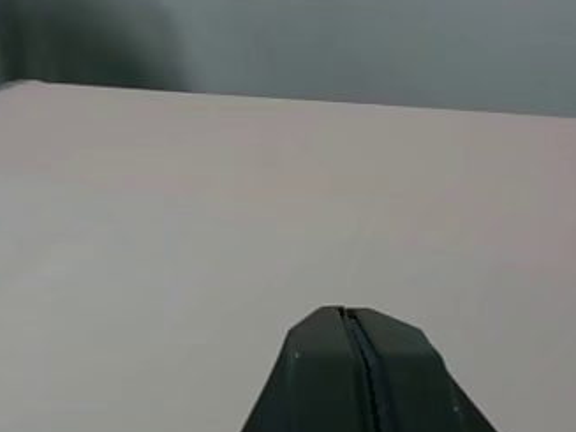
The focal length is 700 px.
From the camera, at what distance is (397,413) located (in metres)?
0.068

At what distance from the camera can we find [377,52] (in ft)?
2.823

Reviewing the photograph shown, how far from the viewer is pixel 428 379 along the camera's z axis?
0.074 meters

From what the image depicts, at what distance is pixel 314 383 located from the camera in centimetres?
7.1

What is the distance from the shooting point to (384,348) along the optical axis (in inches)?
3.06
